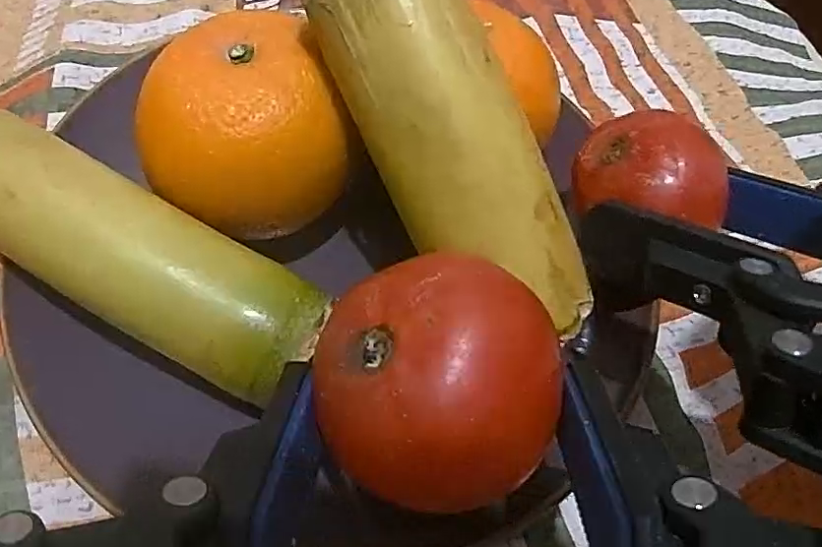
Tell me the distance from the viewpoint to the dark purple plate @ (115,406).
13.0 cm.

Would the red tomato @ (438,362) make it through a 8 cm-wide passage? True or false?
True.

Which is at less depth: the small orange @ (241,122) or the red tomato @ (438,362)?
The red tomato.

